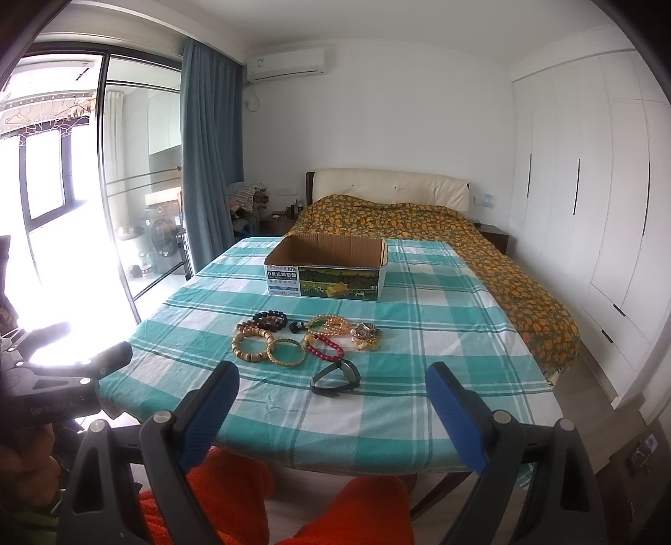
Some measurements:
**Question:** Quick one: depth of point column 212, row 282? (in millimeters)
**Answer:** 693 millimeters or so.

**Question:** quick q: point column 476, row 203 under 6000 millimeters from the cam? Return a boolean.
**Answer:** True

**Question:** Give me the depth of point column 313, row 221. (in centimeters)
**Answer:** 230.3 centimeters.

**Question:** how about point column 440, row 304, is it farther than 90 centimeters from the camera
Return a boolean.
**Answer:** False

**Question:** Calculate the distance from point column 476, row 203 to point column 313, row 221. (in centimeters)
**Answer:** About 183.7 centimeters, straight-line.

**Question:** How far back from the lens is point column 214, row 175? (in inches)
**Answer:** Close to 73.5 inches.

